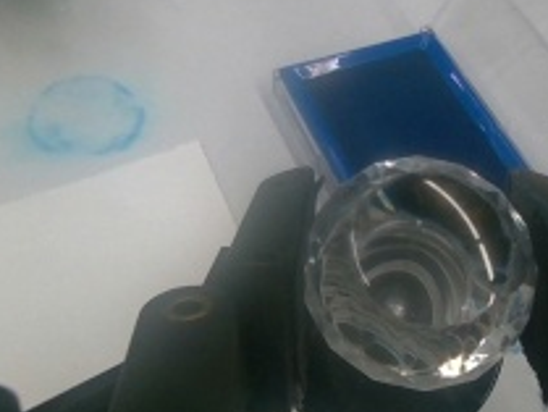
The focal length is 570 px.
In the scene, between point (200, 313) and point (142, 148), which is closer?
point (200, 313)

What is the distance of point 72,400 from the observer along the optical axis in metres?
0.073

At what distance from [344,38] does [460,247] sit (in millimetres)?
232

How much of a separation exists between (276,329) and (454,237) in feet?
0.104

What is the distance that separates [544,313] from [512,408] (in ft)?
0.485

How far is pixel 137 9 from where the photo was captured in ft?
0.989

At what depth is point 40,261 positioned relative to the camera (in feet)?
0.764

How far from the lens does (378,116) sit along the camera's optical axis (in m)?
0.256

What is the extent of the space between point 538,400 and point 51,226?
20.3 cm

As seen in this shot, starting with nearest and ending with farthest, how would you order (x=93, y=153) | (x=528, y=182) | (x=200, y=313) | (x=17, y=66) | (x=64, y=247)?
(x=200, y=313) < (x=528, y=182) < (x=64, y=247) < (x=93, y=153) < (x=17, y=66)

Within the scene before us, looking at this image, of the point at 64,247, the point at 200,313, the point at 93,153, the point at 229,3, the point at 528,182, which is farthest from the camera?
the point at 229,3

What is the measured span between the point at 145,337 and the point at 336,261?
32 millimetres

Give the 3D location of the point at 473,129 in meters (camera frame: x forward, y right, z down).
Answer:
(0.254, 0.092, -0.035)

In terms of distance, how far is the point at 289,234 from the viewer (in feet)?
0.283

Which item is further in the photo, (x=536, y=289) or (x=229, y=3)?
(x=229, y=3)

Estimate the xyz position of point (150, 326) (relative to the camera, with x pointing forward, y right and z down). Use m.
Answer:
(0.074, -0.015, 0.015)

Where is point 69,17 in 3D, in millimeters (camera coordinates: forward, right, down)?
(296, -99, -93)

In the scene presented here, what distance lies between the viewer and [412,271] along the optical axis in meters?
0.088

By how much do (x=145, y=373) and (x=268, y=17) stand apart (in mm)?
266

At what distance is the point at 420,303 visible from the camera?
8.7 centimetres

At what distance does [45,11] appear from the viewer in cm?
29.8

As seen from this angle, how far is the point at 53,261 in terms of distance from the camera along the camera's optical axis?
233 mm

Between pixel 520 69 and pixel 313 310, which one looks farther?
pixel 520 69
